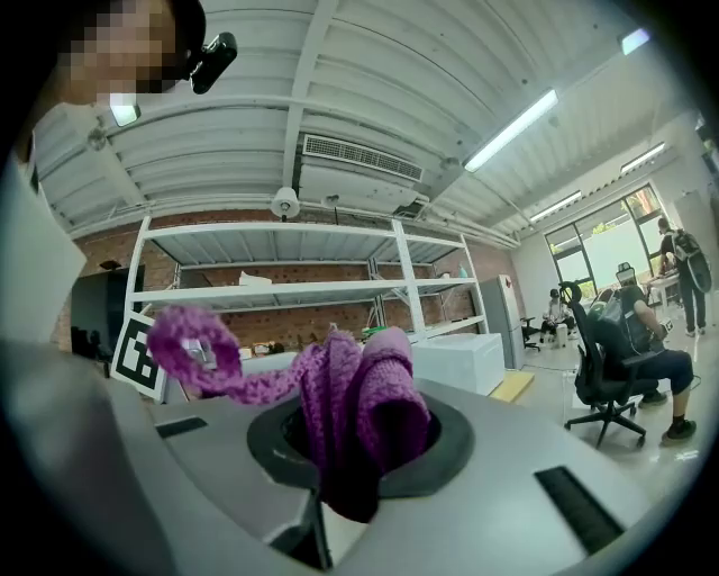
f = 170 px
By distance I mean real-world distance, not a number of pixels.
So how far is the point at x=421, y=336 from the point at x=449, y=330? Tell me briefly. -> Around 0.33 m.
How far is the point at x=499, y=282 from the point at x=487, y=215? Tell me briefly. -> About 1.82 m apart.
How much farther away does the point at x=325, y=266 sit than the point at x=421, y=336? Answer in a sentence. -> It's 0.54 m deeper.
